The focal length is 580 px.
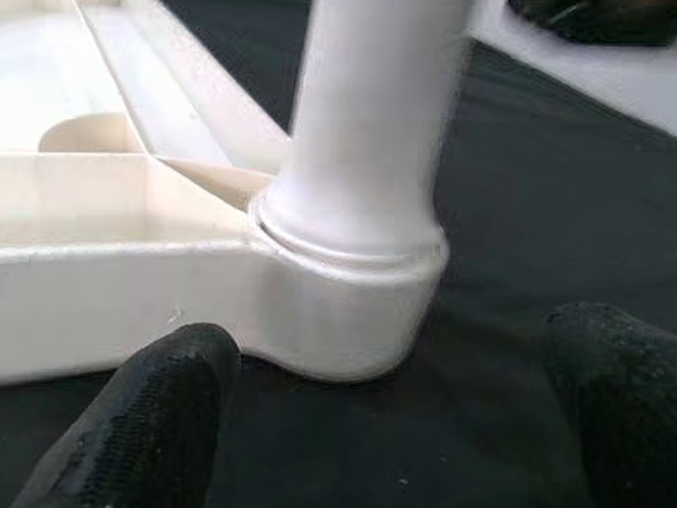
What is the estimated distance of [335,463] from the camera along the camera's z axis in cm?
14.3

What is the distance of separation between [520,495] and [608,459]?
81 mm

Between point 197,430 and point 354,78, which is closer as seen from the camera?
point 197,430

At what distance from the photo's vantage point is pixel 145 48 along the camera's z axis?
1.223 feet

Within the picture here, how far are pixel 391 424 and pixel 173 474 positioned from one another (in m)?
0.096

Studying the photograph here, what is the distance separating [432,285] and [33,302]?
0.099 meters

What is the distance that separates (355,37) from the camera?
126mm

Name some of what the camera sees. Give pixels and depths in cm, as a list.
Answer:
- socket (349, 307): 15.0 cm

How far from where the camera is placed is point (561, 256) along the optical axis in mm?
268

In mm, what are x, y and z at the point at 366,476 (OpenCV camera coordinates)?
(7, 56, 142)

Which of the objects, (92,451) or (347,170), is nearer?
(92,451)

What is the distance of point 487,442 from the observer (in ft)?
0.524

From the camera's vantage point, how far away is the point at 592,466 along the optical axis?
0.260 feet

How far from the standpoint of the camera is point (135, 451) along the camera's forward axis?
0.065m

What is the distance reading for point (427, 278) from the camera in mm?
155

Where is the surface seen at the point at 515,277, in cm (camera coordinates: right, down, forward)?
(7.5, 1.0, 24.0)

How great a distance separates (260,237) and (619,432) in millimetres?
100

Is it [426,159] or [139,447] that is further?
[426,159]
